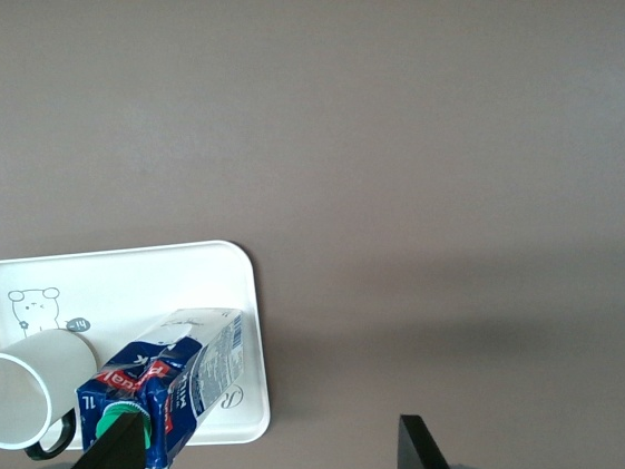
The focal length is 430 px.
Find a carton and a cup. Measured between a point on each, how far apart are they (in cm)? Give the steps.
Carton: at (173, 386), depth ~ 28.8 cm
Cup: at (13, 390), depth ~ 45.3 cm
Gap in the image plane ~ 22.6 cm
Depth gap = 45.3 - 28.8 = 16.5 cm
Distance = sqrt(gap in the image plane**2 + depth gap**2) = sqrt(22.6**2 + 16.5**2) = 28.0 cm
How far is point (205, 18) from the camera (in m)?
0.402
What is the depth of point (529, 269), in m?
0.415
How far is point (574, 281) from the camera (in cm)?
41.3
